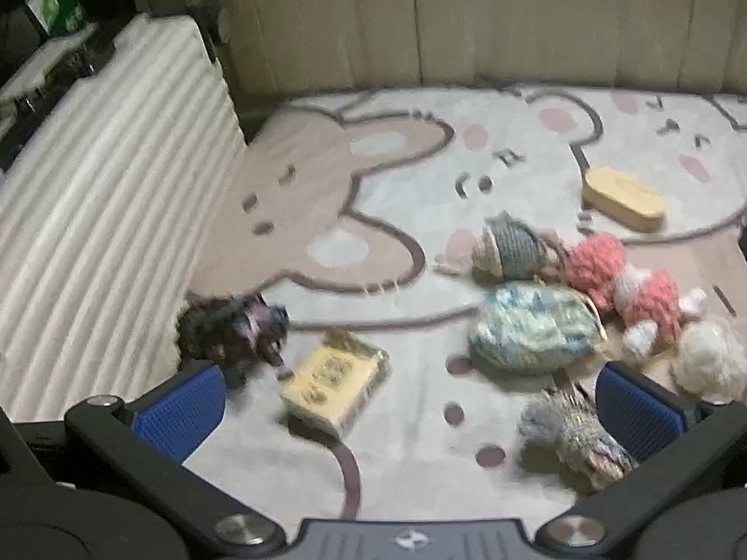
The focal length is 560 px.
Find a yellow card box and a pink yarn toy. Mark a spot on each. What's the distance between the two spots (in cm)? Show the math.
Yellow card box: pixel (332, 378), depth: about 40.8 cm
Pink yarn toy: pixel (622, 280), depth: about 43.3 cm
Difference in the image plane: about 24.1 cm
Depth difference = 43.3 - 40.8 = 2.5 cm
Straight-line distance = sqrt(difference in the image plane^2 + depth difference^2) = sqrt(24.1^2 + 2.5^2) = 24.2 cm
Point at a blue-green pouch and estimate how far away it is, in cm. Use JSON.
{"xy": [527, 327], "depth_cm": 42.4}
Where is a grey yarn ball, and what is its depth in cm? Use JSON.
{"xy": [505, 247], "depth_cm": 46.7}
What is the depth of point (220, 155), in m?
0.62
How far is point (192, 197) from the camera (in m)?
0.56
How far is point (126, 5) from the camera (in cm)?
64.5
